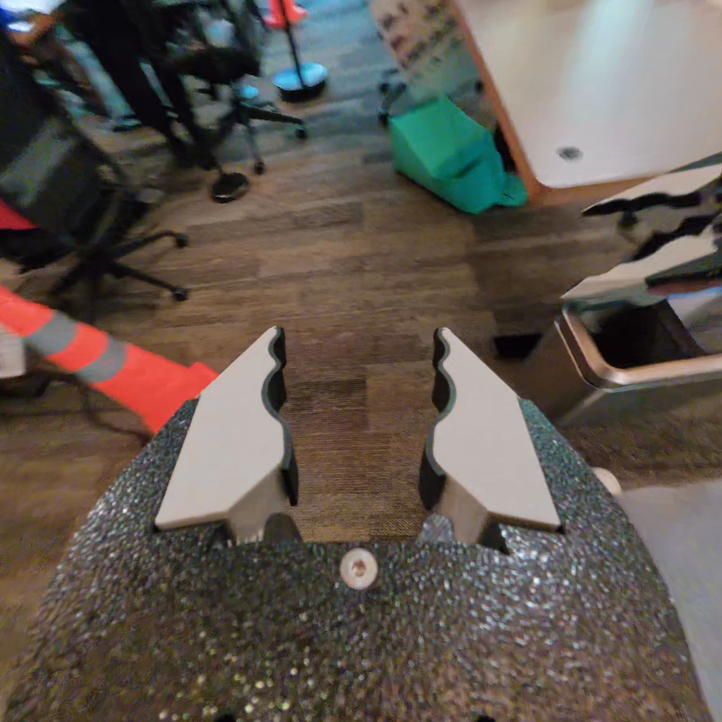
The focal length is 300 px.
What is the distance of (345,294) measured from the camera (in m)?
1.309

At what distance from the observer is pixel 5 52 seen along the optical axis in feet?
2.870

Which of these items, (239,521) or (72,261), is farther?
(72,261)

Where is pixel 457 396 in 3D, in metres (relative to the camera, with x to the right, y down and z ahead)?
(0.030, 0.011, 0.093)

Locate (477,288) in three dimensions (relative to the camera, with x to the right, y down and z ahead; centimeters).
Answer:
(46.9, -29.0, 122.0)

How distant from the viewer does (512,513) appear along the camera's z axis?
0.204 feet

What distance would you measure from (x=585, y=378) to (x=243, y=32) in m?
2.078

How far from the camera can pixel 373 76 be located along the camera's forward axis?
216.4 cm

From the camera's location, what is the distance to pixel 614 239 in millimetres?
1230

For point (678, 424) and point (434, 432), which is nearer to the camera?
point (434, 432)

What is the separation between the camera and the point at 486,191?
1.317m

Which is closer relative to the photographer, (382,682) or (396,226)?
(382,682)

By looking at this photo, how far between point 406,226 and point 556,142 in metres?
0.984

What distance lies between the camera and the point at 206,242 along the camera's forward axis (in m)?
1.603

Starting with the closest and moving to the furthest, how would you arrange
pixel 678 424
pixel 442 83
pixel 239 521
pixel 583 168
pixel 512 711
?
pixel 512 711 < pixel 239 521 < pixel 583 168 < pixel 678 424 < pixel 442 83

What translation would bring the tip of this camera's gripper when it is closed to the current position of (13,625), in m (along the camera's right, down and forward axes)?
(-1.048, 0.811, 0.761)

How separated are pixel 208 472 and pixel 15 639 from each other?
4.959 feet

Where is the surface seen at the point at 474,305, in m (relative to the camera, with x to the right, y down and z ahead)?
(0.443, -0.216, 1.188)

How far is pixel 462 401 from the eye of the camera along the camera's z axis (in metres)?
0.091

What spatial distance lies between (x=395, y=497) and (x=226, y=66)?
204.4 centimetres

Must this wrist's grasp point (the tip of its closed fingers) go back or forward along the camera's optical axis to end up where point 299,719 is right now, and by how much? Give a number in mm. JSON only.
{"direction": "back", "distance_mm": 116}

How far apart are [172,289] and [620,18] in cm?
164.0

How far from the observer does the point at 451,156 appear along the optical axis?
1.230 meters

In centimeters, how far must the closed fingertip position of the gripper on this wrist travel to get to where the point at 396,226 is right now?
145.2

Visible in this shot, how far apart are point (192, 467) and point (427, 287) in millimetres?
1277

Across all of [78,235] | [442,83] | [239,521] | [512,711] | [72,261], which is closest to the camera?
[512,711]

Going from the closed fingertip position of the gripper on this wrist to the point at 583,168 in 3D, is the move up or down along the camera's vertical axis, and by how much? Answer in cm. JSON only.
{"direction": "up", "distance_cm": 28.2}
